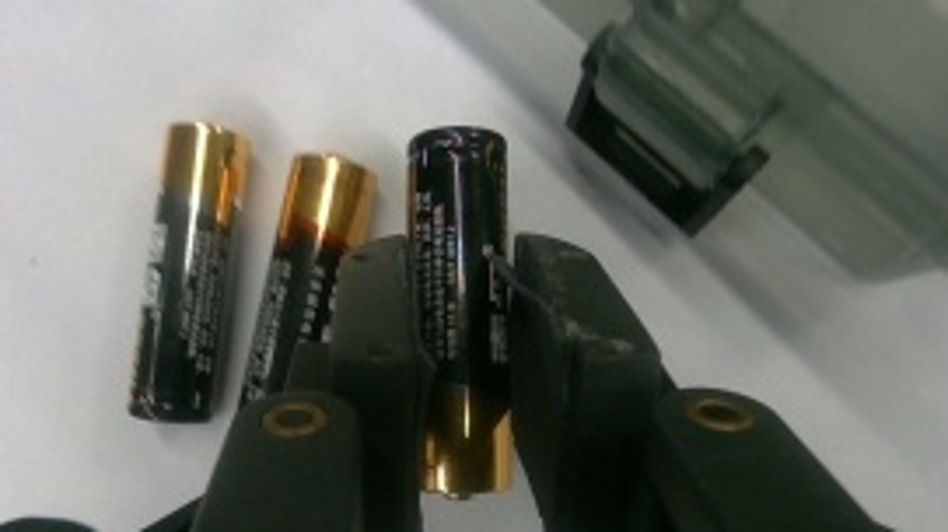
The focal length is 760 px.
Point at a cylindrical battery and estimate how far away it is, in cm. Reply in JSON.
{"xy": [208, 152], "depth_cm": 12.3}
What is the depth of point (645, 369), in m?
0.073
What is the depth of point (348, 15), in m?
0.132
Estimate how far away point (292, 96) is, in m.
0.133
